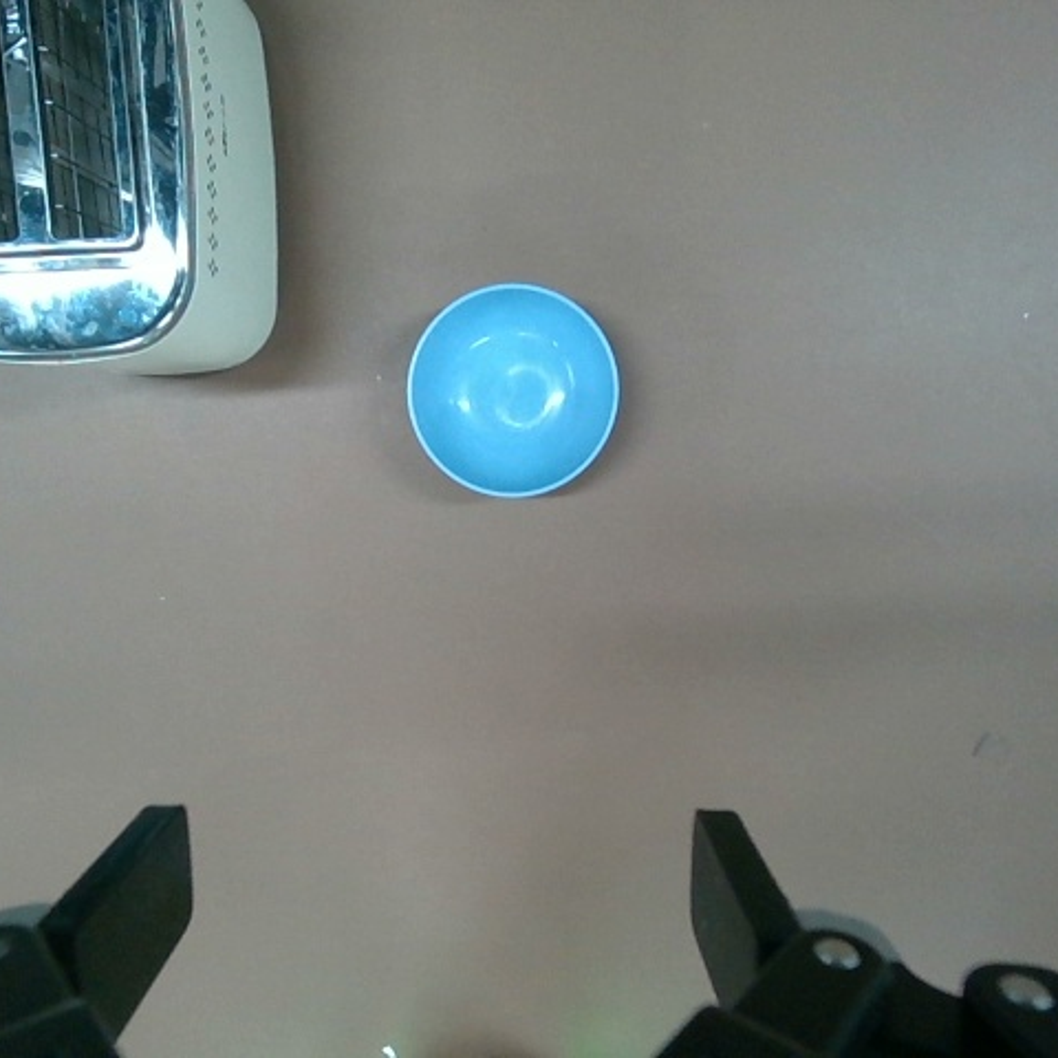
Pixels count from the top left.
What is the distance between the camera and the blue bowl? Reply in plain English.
Maybe 58.0 centimeters.
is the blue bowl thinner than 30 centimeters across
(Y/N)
Y.
